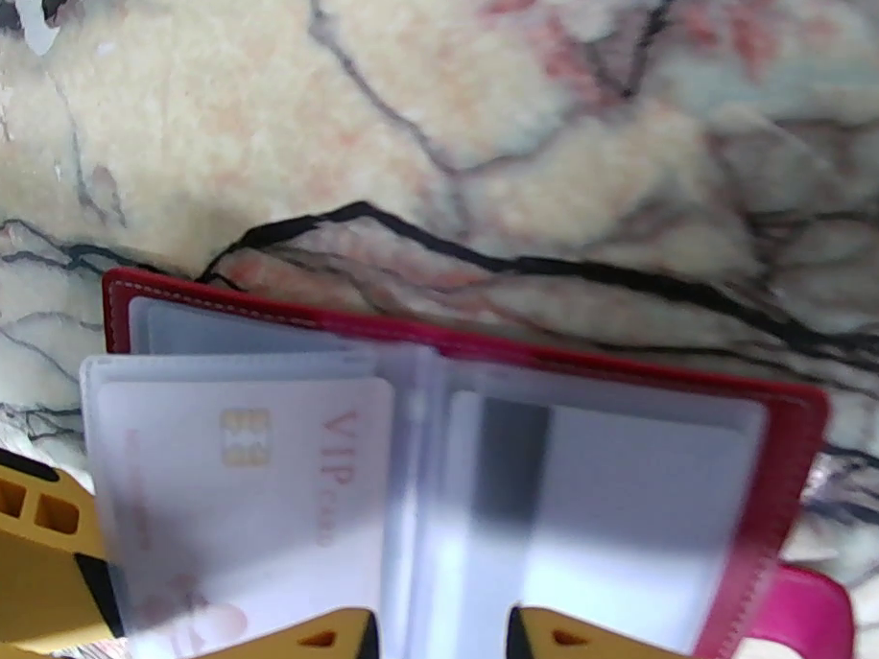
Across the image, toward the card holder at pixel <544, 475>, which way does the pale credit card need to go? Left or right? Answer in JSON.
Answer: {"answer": "right"}
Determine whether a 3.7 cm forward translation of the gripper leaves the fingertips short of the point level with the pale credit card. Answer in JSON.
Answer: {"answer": false}
